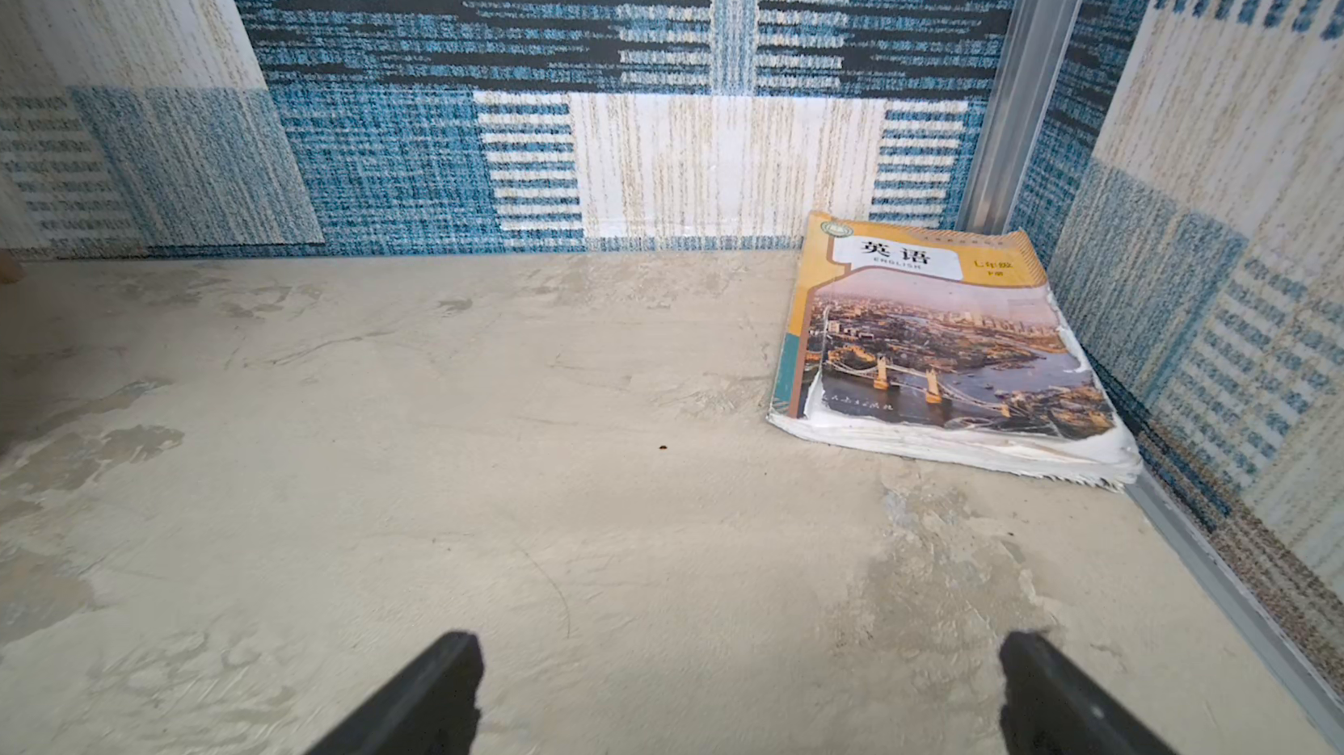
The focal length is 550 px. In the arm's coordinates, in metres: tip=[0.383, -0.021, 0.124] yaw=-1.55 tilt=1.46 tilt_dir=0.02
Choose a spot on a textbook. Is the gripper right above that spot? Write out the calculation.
Textbook: at (941, 347)
Going straight down, the gripper lands: below the picture
Error right in the picture ≈ 0.126 m
Error up in the picture ≈ 0.238 m
Picture right, in the arm's axes = (cos(yaw), sin(yaw)) = (cos(-1.55), sin(-1.55)) = (0.021, -1.000)
Picture up, in the arm's axes = (-sin(yaw), cos(yaw)) = (1.000, 0.021)
Move = error right * picture right + error up * picture up = 0.126 * (0.021, -1.000) + 0.238 * (1.000, 0.021) = (0.241, -0.121) m
Goal = tip + move = (0.383, -0.021) + (0.241, -0.121) = (0.624, -0.142) m
Length of the move = sqrt(0.241^2 + (-0.121)^2) = 0.270 m
Lined up (within 0.02 m)? 0.270 >= 0.02, so no
